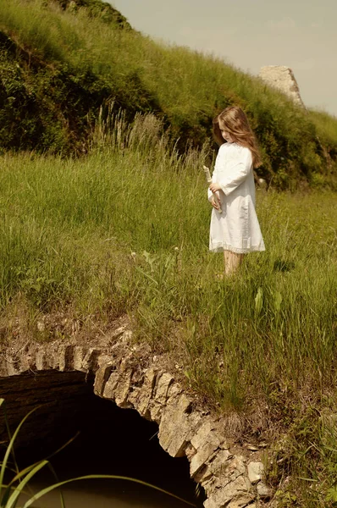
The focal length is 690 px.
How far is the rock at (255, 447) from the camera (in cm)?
439.1
